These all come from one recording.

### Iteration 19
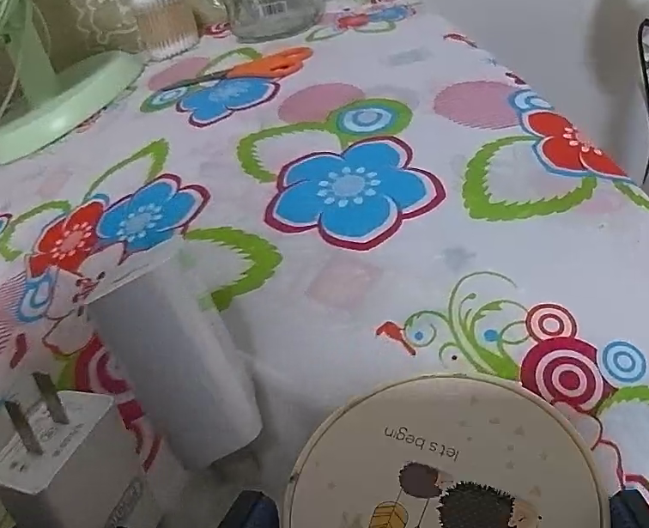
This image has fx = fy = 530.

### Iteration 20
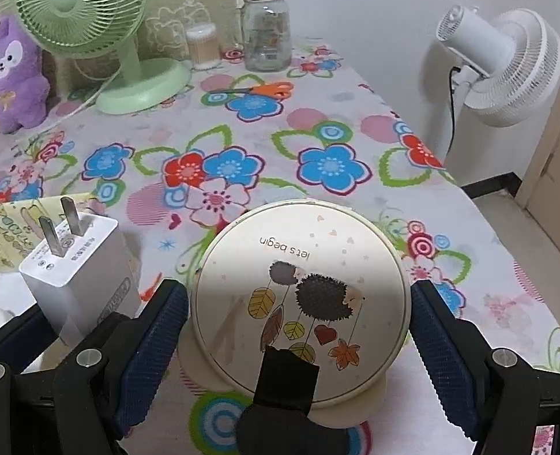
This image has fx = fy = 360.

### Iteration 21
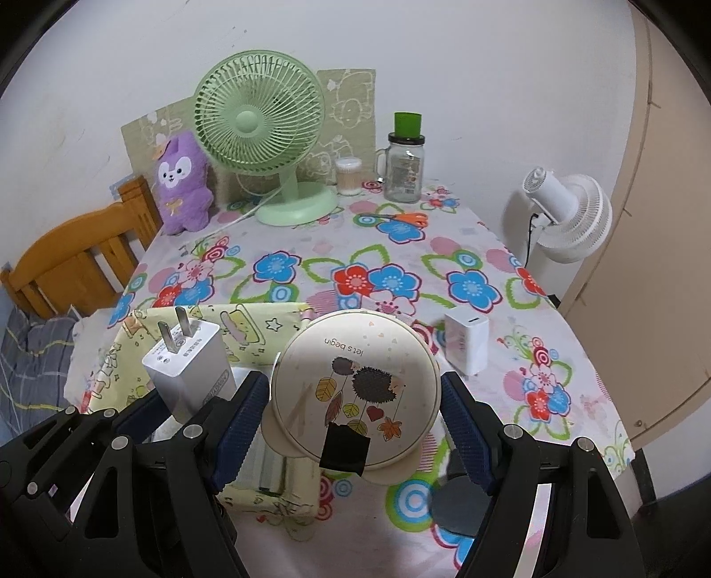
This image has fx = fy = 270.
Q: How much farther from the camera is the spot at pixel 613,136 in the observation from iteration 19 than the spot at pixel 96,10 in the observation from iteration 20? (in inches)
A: 16.0 inches
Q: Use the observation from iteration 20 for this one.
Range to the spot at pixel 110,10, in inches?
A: around 13.7 inches
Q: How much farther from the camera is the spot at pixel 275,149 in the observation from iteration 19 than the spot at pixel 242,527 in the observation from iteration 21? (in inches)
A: 4.9 inches
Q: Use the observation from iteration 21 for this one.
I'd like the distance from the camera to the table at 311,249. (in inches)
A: around 16.8 inches
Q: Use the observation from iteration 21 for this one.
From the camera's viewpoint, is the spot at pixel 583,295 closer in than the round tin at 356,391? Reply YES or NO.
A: NO
